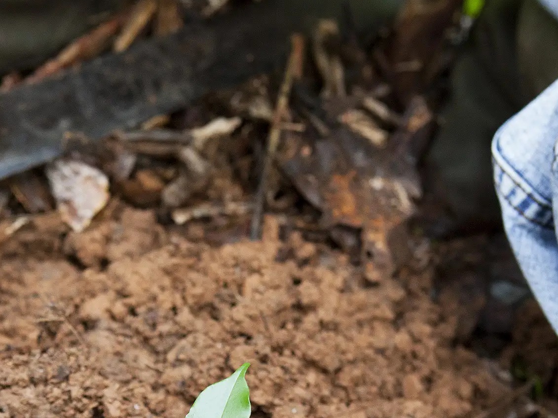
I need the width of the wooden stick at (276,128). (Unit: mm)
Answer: 7mm
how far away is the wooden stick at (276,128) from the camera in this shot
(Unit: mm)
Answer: 656mm
